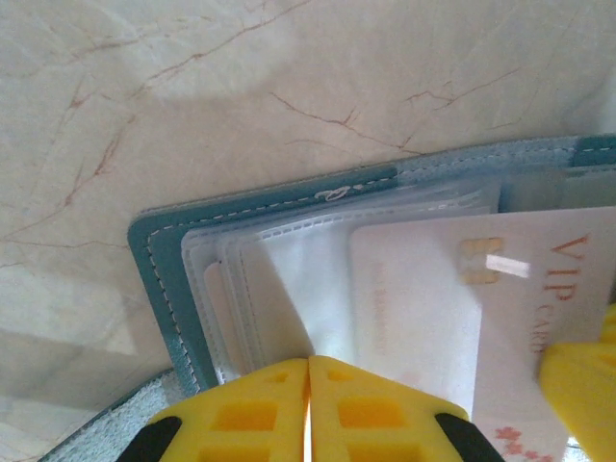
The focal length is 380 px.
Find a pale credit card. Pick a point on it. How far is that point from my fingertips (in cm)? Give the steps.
Where the fingertips would meet: pixel (305, 375), depth ≈ 9.3 cm
Pale credit card: pixel (463, 298), depth ≈ 8.6 cm
Ahead = object depth - fingertip depth = 8.6 - 9.3 = -0.7 cm
Right of the fingertips ≈ 3.6 cm
Down from the fingertips ≈ -2.0 cm
Total distance = √(ahead² + right² + down²) = √((-0.7)² + 3.6² + (-2.0)²) = 4.2 cm
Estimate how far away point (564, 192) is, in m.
0.087
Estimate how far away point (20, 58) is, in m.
0.061
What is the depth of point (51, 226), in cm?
7.3
